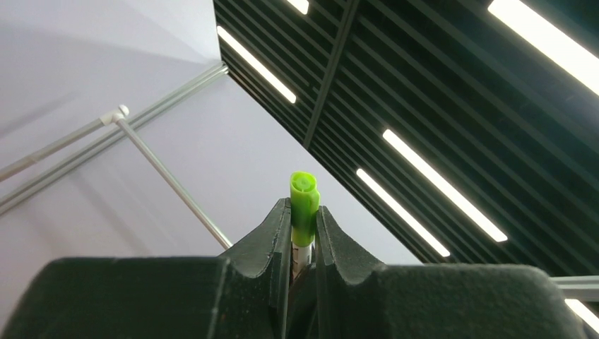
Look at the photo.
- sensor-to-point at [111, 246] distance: 809 millimetres.
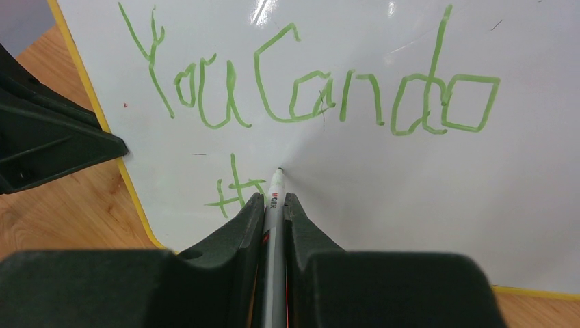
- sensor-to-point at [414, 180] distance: 179 millimetres.
